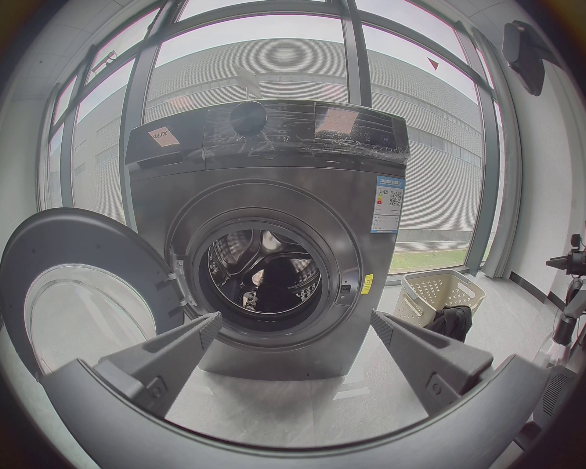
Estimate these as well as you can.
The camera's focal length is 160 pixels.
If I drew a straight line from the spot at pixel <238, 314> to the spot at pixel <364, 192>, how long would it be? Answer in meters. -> Looks like 0.453m.
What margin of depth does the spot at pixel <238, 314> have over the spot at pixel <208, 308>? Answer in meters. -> 0.068m more distance.
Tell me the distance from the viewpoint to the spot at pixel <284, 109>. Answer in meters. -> It's about 0.224m away.
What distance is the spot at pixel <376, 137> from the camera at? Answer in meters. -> 0.232m from the camera.
